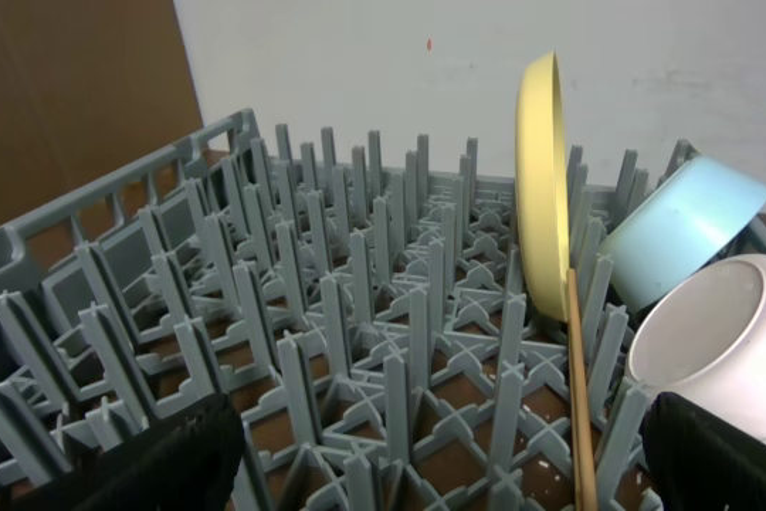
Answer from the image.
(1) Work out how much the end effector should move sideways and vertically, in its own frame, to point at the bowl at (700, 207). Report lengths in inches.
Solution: right: 6.1 in, down: 0.8 in
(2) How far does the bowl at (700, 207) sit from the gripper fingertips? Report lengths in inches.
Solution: about 9.5 in
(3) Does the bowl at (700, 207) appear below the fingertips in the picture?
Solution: no
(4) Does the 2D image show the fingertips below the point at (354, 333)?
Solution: yes
